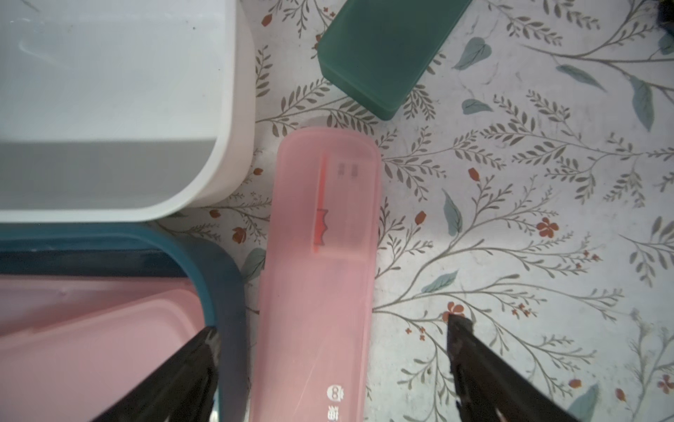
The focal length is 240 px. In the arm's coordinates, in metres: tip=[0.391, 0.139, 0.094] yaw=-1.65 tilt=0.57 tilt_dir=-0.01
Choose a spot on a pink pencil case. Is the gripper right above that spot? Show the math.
Pink pencil case: pixel (317, 280)
Spot straight below the gripper: (339, 295)
Error right in the picture ≈ -0.016 m
Error up in the picture ≈ 0.010 m
Picture right, in the arm's axes = (cos(yaw), sin(yaw)) = (cos(-1.65), sin(-1.65)) = (-0.079, -0.997)
Picture up, in the arm's axes = (-sin(yaw), cos(yaw)) = (0.997, -0.079)
Move = error right × picture right + error up × picture up = -0.016 × (-0.079, -0.997) + 0.010 × (0.997, -0.079) = (0.011, 0.015) m
Target = tip + move = (0.391, 0.139) + (0.011, 0.015) = (0.402, 0.154) m
Length of the move = √(0.011² + 0.015²) = 0.019 m
Lined up (within 0.02 m)? 0.019 < 0.02, so yes
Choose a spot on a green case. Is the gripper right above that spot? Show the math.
Green case: pixel (382, 40)
Spot straight below the gripper: (339, 295)
Error right in the picture ≈ 0.029 m
Error up in the picture ≈ 0.166 m
Picture right, in the arm's axes = (cos(yaw), sin(yaw)) = (cos(-1.65), sin(-1.65)) = (-0.079, -0.997)
Picture up, in the arm's axes = (-sin(yaw), cos(yaw)) = (0.997, -0.079)
Move = error right × picture right + error up × picture up = 0.029 × (-0.079, -0.997) + 0.166 × (0.997, -0.079) = (0.163, -0.042) m
Target = tip + move = (0.391, 0.139) + (0.163, -0.042) = (0.554, 0.097) m
Length of the move = √(0.163² + (-0.042)²) = 0.168 m
Lined up (within 0.02 m)? 0.168 ≥ 0.02, so no
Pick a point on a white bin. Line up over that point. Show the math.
White bin: pixel (127, 80)
Spot straight below the gripper: (339, 295)
Error right in the picture ≈ -0.172 m
Error up in the picture ≈ 0.152 m
Picture right, in the arm's axes = (cos(yaw), sin(yaw)) = (cos(-1.65), sin(-1.65)) = (-0.079, -0.997)
Picture up, in the arm's axes = (-sin(yaw), cos(yaw)) = (0.997, -0.079)
Move = error right × picture right + error up × picture up = -0.172 × (-0.079, -0.997) + 0.152 × (0.997, -0.079) = (0.165, 0.159) m
Target = tip + move = (0.391, 0.139) + (0.165, 0.159) = (0.556, 0.298) m
Length of the move = √(0.165² + 0.159²) = 0.229 m
Lined up to begin with (within 0.02 m)? 0.229 ≥ 0.02, so no
